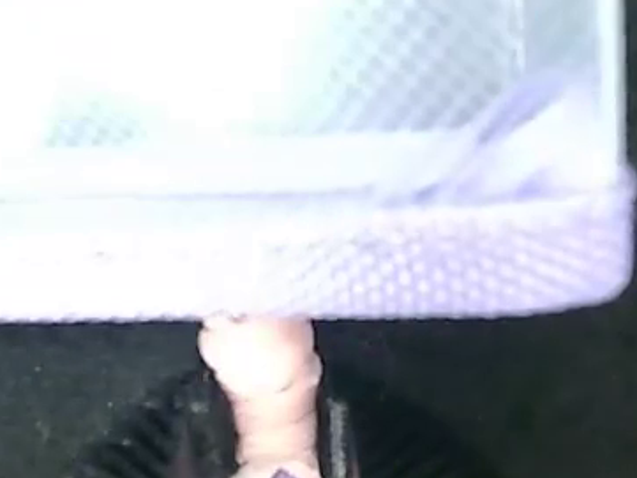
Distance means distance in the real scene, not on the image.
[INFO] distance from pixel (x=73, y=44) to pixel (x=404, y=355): 7.0 centimeters
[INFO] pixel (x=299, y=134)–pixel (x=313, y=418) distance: 4.2 centimeters
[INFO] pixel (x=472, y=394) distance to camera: 13.5 centimeters
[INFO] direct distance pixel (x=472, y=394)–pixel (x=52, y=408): 7.3 centimeters
